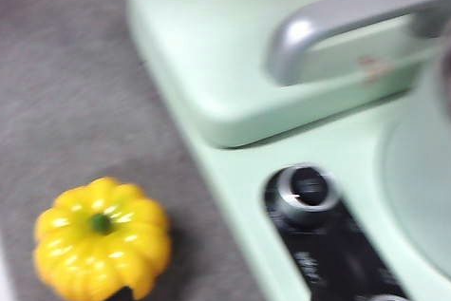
1. A crop window starts centred on the image; to move it farther from the pumpkin at (x=102, y=236), should it slide right or left?
right
2. Which direction, left or right, in the camera's frame, would you tell someone to slide the gripper so it sits level with the pumpkin at (x=102, y=236) side to side?
left
